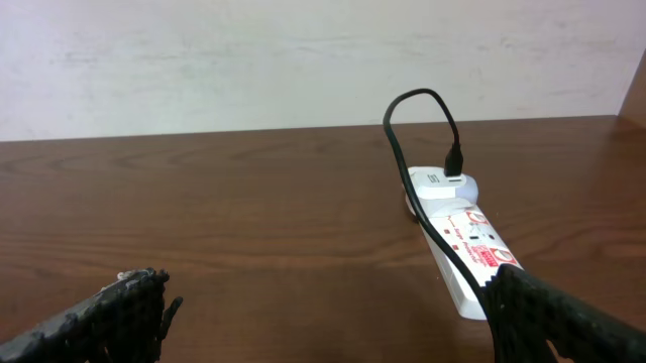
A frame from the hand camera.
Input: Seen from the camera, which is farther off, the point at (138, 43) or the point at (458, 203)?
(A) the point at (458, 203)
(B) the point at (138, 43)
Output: B
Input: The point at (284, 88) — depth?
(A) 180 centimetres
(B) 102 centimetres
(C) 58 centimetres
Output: C
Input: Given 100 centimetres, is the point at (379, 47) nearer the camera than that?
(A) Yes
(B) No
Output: A
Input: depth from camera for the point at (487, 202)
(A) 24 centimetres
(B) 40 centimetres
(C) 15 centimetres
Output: B
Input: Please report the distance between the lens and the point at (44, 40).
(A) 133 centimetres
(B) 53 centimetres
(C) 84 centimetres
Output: B
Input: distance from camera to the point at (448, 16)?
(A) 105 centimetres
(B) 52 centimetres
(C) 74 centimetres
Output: B
